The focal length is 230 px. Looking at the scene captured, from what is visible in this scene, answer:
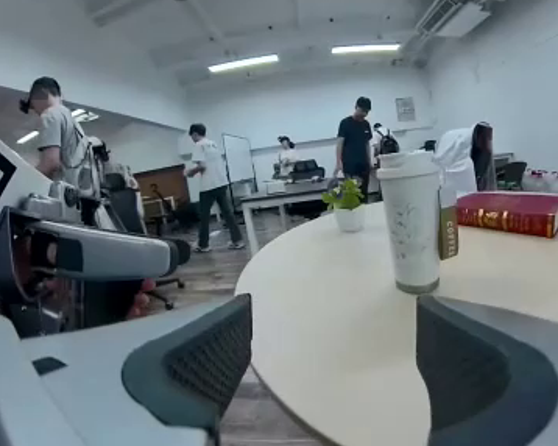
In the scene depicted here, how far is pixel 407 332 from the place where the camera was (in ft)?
0.797

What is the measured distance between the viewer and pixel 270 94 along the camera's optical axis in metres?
4.946

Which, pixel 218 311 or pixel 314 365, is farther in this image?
pixel 314 365

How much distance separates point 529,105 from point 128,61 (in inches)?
249.53

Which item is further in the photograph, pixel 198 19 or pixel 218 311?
pixel 198 19

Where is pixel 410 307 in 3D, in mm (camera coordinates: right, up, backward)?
(170, -120, -283)

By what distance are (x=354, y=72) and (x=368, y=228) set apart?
5.353 meters

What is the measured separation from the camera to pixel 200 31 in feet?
11.011

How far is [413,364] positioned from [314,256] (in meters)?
0.349

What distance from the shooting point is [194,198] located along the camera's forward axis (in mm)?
5766

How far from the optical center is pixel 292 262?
20.84 inches

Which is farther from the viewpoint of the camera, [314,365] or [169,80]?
[169,80]

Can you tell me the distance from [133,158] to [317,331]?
5547 millimetres

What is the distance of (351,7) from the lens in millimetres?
2766

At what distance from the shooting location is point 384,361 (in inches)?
8.54

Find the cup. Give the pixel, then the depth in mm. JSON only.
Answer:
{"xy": [410, 220], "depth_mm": 273}

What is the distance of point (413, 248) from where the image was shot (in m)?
0.283

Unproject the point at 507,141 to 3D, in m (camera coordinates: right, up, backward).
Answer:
(3.351, 1.104, -2.342)
